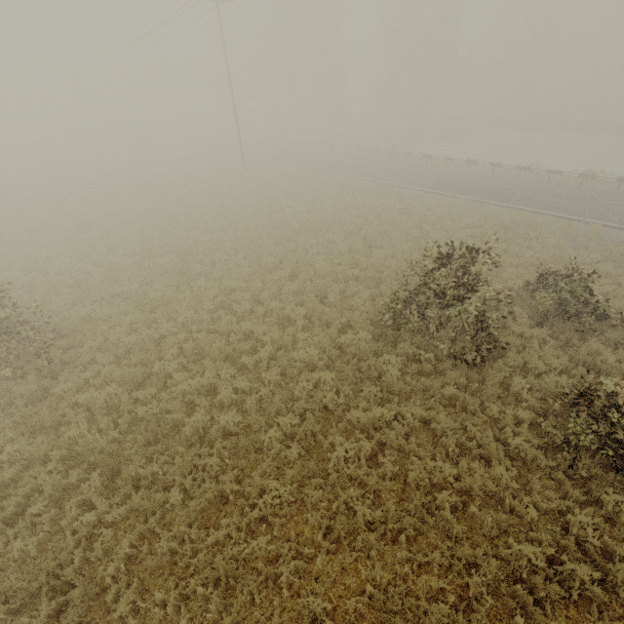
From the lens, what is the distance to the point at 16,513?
249 inches

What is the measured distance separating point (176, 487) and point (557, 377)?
9361mm

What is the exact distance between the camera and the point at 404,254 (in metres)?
14.2

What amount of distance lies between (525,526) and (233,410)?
21.0 feet

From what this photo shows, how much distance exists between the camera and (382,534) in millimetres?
5871

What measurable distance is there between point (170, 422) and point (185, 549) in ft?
9.71

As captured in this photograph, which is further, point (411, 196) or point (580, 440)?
point (411, 196)

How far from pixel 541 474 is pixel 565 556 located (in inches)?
73.7

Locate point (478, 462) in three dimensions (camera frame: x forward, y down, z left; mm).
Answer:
(6715, 3242, -3578)

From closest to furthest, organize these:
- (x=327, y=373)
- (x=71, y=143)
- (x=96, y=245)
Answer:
1. (x=327, y=373)
2. (x=96, y=245)
3. (x=71, y=143)

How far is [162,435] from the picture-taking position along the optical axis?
299 inches

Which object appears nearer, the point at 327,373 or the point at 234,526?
the point at 234,526

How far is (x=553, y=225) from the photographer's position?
16.7 m

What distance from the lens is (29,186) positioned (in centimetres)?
2764

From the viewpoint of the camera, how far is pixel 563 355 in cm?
924

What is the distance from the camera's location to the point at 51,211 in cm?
2183

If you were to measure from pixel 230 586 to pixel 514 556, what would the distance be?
489 cm

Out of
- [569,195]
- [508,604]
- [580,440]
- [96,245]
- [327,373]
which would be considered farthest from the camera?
[569,195]

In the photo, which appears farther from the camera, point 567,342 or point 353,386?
point 567,342
